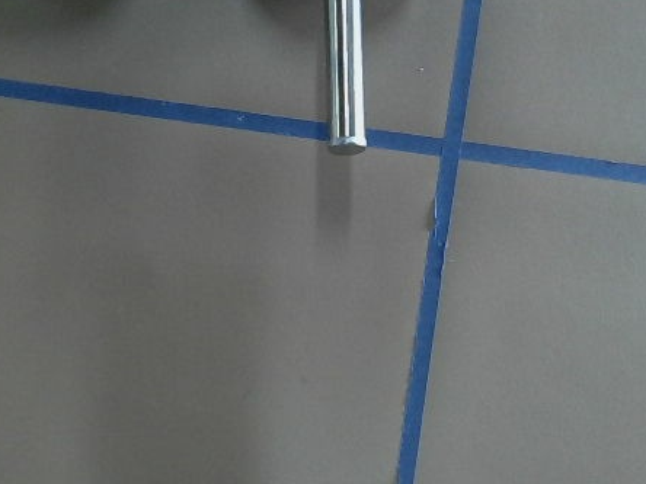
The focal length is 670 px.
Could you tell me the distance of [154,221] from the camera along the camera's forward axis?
1.220ft

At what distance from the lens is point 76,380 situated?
368 millimetres

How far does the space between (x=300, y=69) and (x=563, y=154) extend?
15.3 centimetres

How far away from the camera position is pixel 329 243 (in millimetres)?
372

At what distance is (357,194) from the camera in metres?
0.374

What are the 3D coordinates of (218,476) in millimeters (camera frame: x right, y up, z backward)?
(-57, -129, -366)

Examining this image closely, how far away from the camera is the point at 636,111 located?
14.85 inches

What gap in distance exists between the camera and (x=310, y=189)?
374 millimetres

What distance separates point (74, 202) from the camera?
37.2 centimetres

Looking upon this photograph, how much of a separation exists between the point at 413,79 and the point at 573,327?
0.535 feet

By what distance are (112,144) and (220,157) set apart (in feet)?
0.198

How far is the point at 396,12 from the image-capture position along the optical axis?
1.241ft

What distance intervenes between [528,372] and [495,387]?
2.0 centimetres

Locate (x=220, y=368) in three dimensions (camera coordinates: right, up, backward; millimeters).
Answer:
(-57, -70, -369)

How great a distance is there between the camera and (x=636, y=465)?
14.52 inches

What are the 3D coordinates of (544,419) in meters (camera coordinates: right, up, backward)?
(0.122, -0.098, -0.369)

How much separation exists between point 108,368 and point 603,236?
0.283 metres

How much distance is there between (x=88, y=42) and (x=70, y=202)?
90mm
